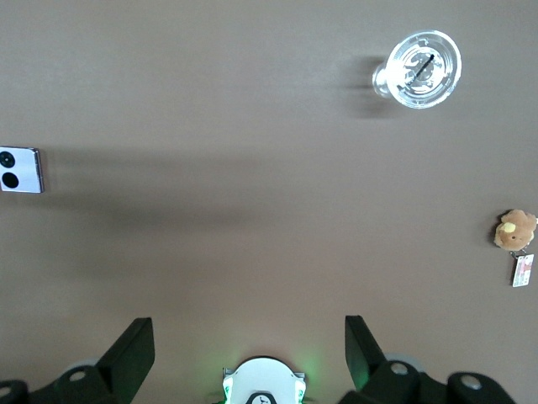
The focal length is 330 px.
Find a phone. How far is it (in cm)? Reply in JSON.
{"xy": [21, 168], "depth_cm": 61.0}
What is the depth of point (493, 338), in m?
0.70
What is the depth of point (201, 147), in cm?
60.4
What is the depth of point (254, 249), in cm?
65.8
